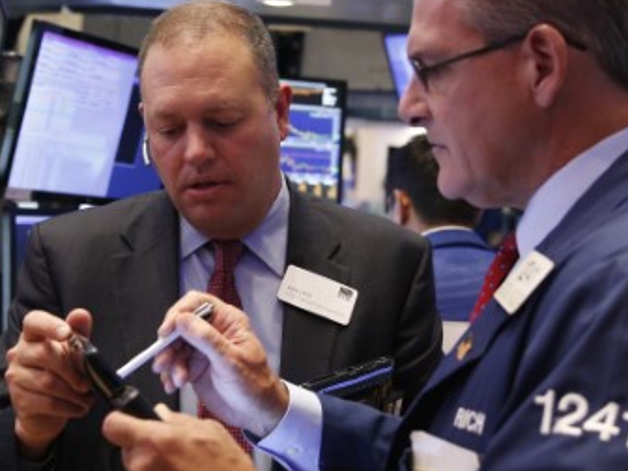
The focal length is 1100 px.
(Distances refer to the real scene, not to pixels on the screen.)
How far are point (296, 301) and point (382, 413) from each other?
295 mm

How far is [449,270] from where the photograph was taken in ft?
11.5

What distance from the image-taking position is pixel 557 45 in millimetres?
1386

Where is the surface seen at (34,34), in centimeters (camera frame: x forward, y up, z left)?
(299, 55, 77)

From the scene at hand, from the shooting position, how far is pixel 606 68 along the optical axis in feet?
4.62

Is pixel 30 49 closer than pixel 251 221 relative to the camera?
No

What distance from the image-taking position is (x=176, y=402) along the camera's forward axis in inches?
79.7

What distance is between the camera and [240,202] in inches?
79.7

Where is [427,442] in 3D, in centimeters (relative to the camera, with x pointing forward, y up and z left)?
(137, -26, -14)

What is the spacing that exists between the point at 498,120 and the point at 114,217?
2.95ft

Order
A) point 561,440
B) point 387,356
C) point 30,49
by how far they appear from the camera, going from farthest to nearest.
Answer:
point 30,49
point 387,356
point 561,440

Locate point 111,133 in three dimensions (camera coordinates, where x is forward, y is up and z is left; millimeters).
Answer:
(3477, 324, 647)

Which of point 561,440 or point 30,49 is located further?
point 30,49

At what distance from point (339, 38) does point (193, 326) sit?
3431 millimetres

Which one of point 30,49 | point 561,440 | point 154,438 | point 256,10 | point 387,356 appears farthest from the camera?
point 256,10

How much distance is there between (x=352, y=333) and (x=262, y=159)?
0.36m

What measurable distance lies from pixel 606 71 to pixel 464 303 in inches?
78.6

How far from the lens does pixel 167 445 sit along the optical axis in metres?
1.36

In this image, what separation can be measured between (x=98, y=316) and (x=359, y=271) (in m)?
0.49

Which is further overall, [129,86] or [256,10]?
[256,10]

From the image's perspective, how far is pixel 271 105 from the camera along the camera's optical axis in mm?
2139

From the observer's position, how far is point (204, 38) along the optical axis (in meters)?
2.03

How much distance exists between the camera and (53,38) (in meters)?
3.08
